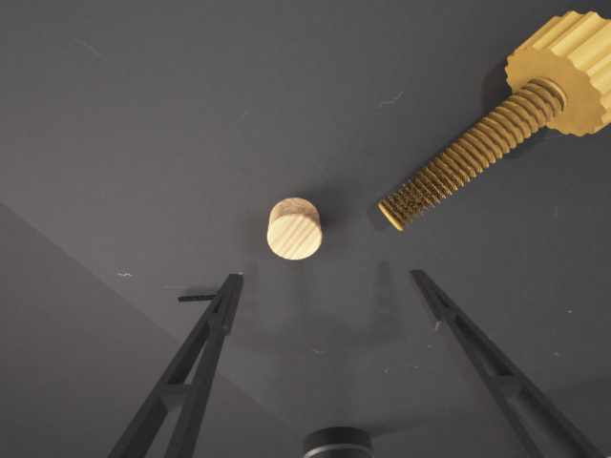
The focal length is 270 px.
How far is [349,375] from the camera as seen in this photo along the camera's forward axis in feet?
0.87

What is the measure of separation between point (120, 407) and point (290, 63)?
2.56 meters

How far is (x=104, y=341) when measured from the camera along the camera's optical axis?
4.969 ft

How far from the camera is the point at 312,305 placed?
21.2cm

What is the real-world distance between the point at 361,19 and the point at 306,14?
0.02 m

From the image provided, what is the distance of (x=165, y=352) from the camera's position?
1590 mm

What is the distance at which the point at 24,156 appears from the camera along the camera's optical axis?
14.4 cm

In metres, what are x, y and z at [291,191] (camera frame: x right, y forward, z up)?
(-0.008, 0.160, 0.023)

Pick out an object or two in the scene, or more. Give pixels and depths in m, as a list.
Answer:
- cylinder [294, 229]: 0.148 m
- bolt [554, 87]: 0.108 m

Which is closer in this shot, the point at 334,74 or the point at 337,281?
the point at 334,74

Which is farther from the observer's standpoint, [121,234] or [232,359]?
[232,359]

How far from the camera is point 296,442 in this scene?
7.520 ft

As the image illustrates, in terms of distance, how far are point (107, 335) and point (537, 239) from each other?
75.03 inches

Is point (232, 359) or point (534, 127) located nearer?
point (534, 127)

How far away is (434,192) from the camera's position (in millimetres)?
132

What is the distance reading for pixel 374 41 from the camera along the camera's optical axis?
0.405ft

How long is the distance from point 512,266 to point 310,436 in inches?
11.60

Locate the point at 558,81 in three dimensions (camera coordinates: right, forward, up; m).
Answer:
(0.100, 0.107, 0.059)
